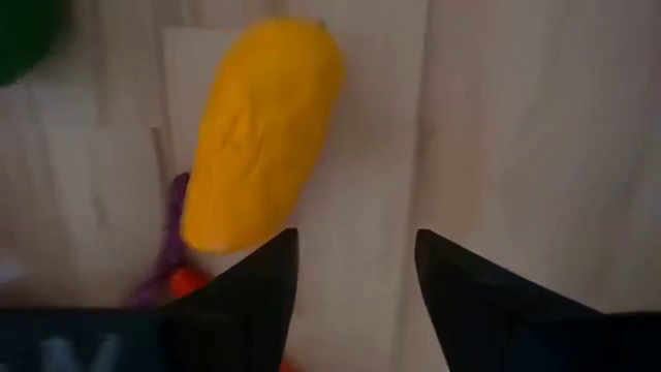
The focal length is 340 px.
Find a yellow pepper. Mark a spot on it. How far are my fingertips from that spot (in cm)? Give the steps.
Where the fingertips would meet: at (363, 247), depth ≈ 11.0 cm
Yellow pepper: at (274, 93), depth ≈ 13.7 cm
Forward = object depth - fingertip depth = 13.7 - 11.0 = 2.7 cm
Right of the fingertips ≈ -3.4 cm
Down from the fingertips ≈ -5.8 cm
Straight-line distance = sqrt(forward^2 + right^2 + down^2) = sqrt(2.7^2 + (-3.4)^2 + (-5.8)^2) = 7.2 cm
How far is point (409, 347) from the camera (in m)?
0.237
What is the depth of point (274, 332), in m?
0.077
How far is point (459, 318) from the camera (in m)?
0.079
